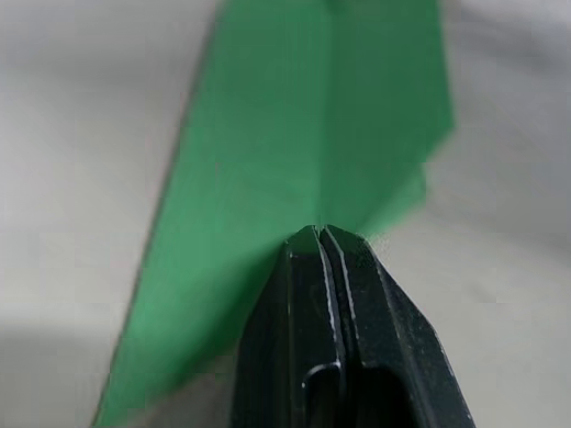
**What's the distance from my viewpoint to point (35, 284) (meters)? Roughly is fine. Tell me briefly.**
0.09 m or so.

**What is the depth value of point (63, 182) (meters)? Roughly is fine. Tell me briefly.**
Estimated at 0.10 m.

**Find the distance between point (504, 314) and the camera. (Unit: meters) Roughly is fine. Tell me briefly.**
Depth: 0.10 m.

**Guess how far point (178, 279) is from the lens. (Unit: meters) Roughly is fine. Tell me briefly.**
0.09 m or so.

**Need the closer of point (152, 193) and point (220, 375) to the camera. Answer in a sentence.**
Point (220, 375) is closest.

